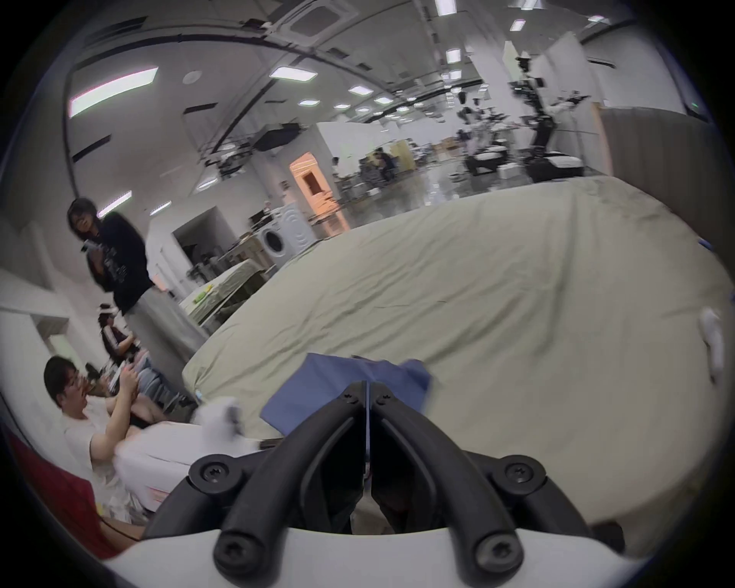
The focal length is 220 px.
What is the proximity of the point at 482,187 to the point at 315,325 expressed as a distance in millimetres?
3083

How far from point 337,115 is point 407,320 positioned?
8728mm

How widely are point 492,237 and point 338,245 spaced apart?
0.764 m

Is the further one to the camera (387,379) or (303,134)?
(303,134)

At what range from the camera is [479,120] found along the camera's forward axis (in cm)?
254.0

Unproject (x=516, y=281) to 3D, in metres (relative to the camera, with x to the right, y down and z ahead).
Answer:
(0.288, -0.025, 0.357)

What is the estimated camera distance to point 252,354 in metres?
0.568

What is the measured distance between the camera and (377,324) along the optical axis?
44.5 cm

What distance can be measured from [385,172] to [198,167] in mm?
6296

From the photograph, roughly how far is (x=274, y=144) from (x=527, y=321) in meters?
8.310

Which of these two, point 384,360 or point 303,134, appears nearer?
point 384,360

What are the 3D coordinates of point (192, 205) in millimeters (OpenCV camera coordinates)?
(-5504, -2812, 5045)

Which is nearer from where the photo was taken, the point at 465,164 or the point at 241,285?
the point at 241,285

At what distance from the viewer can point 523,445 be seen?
15.7cm

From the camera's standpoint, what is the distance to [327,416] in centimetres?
7.5

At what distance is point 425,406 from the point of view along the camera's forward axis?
0.258 m

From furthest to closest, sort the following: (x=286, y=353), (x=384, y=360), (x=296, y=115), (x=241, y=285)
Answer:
(x=296, y=115)
(x=241, y=285)
(x=286, y=353)
(x=384, y=360)

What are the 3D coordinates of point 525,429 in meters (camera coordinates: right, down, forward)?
(0.176, 0.151, 0.170)

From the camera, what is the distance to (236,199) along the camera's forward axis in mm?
6240

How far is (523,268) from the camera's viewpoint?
0.374 metres

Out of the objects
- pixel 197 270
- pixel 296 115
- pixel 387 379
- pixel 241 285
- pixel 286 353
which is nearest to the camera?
pixel 387 379

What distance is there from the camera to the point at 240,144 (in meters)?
5.284

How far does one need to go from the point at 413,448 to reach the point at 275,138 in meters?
8.017
